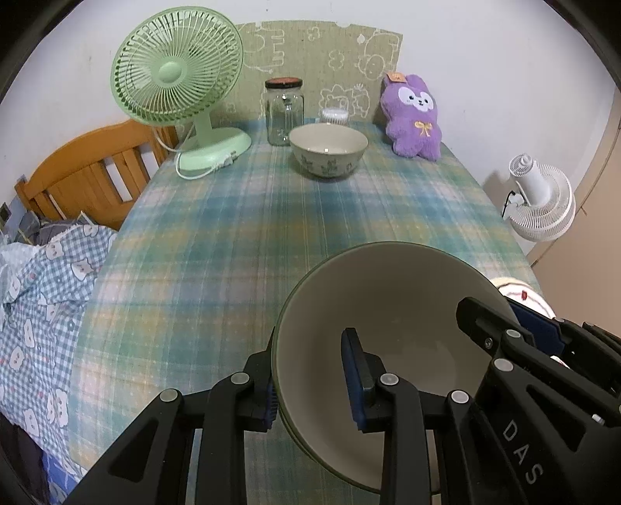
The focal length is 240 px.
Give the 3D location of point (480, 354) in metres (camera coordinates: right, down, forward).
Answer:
(0.098, 0.049, 0.108)

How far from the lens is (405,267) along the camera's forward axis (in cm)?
12.7

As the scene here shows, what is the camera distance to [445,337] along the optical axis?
0.13 meters

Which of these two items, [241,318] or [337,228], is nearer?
[241,318]

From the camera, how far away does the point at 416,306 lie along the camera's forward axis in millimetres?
133

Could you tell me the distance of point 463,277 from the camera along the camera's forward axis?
118mm

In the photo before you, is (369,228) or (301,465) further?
(369,228)

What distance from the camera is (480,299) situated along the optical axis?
4.37 inches

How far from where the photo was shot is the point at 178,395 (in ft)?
0.21

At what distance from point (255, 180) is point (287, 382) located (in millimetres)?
360

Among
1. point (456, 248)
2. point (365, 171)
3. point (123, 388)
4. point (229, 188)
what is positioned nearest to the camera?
point (123, 388)

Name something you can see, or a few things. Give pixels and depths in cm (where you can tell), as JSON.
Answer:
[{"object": "desk", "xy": [233, 234], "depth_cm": 30.1}, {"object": "small bowl", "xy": [328, 148]}]

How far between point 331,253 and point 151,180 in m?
0.40

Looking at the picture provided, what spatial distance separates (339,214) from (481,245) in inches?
9.23

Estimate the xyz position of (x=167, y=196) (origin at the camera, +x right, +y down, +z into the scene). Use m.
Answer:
(-0.257, -0.132, 0.350)

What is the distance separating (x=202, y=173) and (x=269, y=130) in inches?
6.35

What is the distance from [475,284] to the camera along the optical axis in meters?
0.11

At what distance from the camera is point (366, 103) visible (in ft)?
1.57
